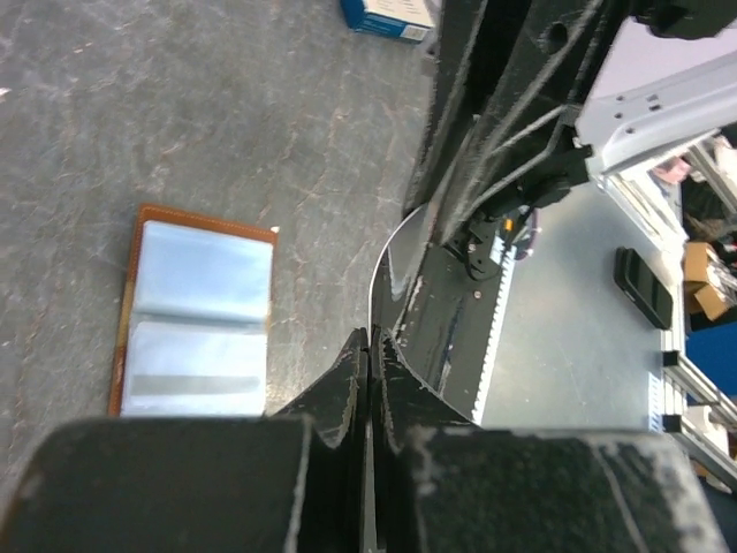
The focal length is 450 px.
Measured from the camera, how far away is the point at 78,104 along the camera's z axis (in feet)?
1.056

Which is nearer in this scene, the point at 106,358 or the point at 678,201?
the point at 106,358

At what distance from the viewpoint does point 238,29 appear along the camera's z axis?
1.395 ft

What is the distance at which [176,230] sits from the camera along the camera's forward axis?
1.045ft

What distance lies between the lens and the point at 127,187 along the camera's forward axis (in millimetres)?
327

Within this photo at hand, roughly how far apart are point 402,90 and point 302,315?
320 mm

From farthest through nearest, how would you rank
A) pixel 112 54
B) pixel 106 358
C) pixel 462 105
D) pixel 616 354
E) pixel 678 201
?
pixel 678 201 > pixel 616 354 > pixel 112 54 > pixel 106 358 > pixel 462 105

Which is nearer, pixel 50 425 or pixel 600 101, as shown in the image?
pixel 50 425

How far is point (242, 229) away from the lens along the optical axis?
0.352 meters

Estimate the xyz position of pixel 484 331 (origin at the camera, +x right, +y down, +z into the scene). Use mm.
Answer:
(122, 60, 508)

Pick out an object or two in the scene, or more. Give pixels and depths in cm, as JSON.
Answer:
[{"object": "card holder", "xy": [190, 311], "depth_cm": 31.7}]

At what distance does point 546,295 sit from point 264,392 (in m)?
0.417

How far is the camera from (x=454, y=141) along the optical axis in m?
0.182

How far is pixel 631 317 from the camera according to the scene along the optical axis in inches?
28.76

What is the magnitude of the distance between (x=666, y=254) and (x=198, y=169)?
89.7 cm

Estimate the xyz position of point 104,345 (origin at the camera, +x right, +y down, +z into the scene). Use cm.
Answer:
(-17.7, 4.4, 29.1)

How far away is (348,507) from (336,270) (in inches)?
14.15

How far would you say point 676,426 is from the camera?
0.685m
